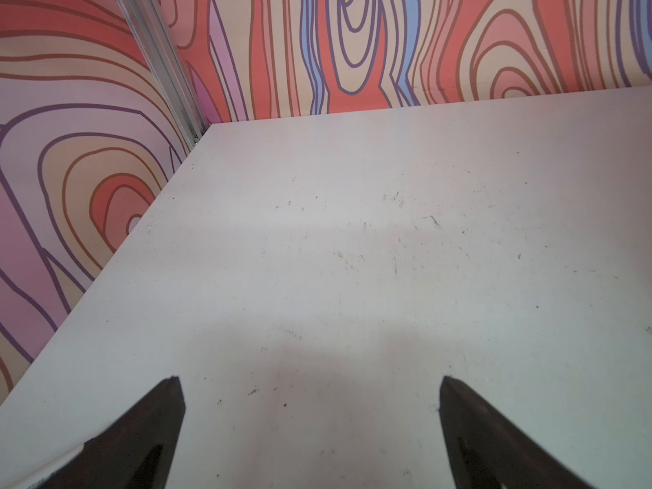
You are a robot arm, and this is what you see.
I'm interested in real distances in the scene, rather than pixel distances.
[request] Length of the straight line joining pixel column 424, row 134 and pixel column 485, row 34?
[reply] 144 mm
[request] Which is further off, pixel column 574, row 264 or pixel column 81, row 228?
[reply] pixel column 81, row 228
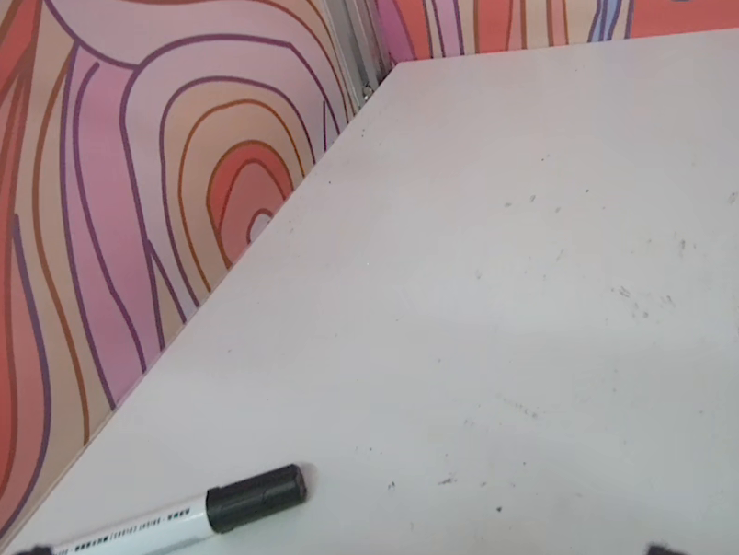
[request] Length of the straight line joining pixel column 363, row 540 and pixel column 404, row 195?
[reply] 211 mm
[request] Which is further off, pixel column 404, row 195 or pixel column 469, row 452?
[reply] pixel column 404, row 195
